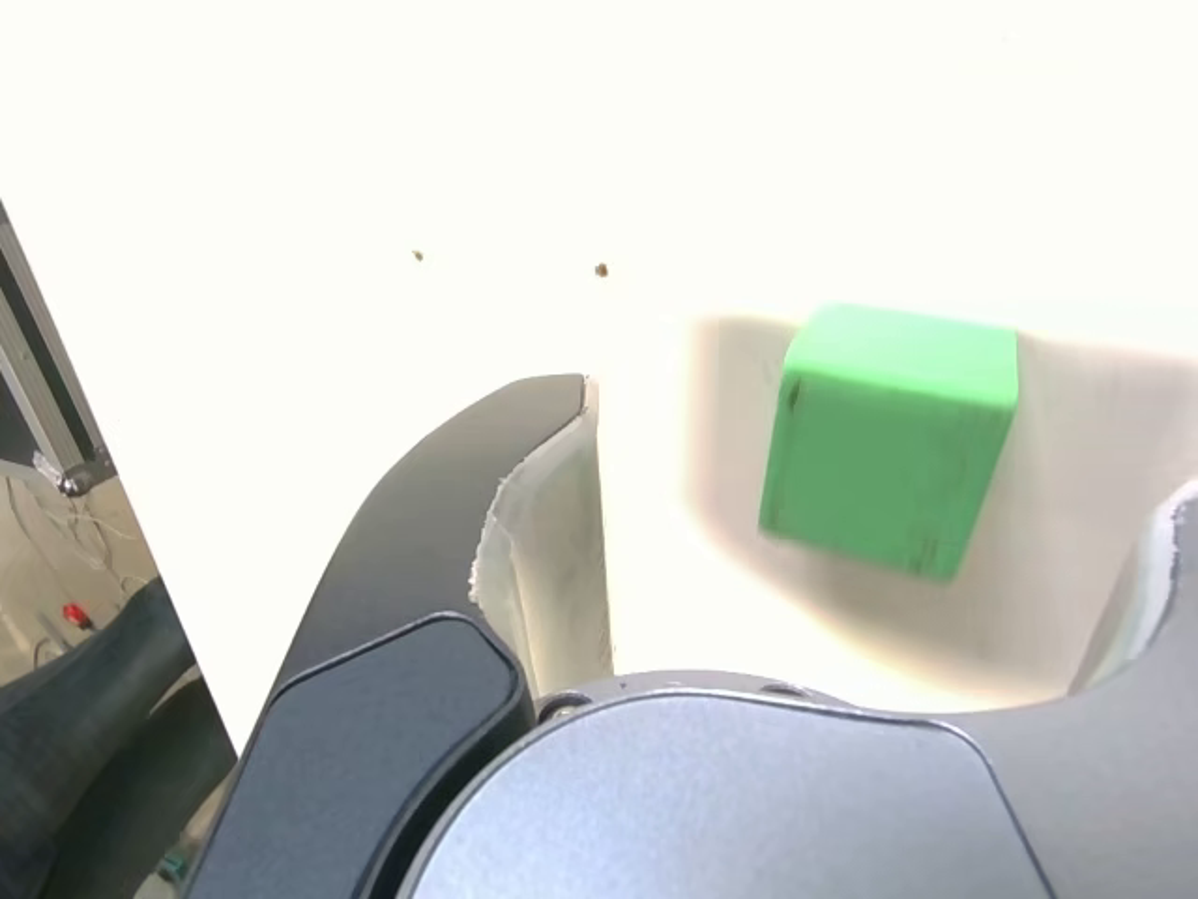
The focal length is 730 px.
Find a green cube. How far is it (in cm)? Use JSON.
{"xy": [895, 401], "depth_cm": 13.0}
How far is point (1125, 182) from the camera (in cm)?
12.9
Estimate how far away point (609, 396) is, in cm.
20.1
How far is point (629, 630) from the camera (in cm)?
24.0
